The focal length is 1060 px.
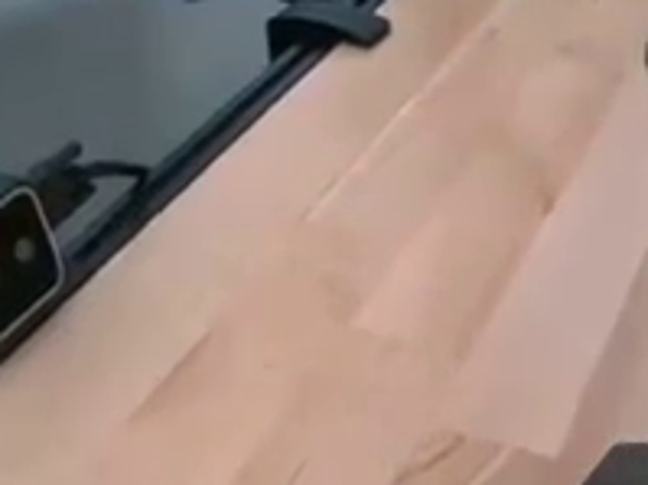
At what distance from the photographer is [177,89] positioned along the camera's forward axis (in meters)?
2.222

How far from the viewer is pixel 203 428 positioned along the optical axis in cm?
36.3

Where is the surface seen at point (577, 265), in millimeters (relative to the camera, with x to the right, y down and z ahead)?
(101, 9, 414)

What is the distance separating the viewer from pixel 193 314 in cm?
41.1

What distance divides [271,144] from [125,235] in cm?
8.6

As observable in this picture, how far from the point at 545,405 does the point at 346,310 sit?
8.7 centimetres

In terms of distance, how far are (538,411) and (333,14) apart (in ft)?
0.980

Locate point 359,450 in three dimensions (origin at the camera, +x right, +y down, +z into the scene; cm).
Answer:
(1.3, 6.8, 34.8)

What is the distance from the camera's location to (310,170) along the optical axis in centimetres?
48.0

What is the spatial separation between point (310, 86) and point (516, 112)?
10.2cm

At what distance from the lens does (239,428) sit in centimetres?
36.1

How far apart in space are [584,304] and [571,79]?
0.585 feet

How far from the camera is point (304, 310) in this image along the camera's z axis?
1.330 ft

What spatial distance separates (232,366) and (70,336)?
0.061 metres

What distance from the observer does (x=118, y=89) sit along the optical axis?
2.235 m

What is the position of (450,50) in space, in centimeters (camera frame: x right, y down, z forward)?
(6.8, -10.1, 56.4)

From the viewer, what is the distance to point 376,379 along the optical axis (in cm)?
37.3

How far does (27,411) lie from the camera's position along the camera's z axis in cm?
37.8
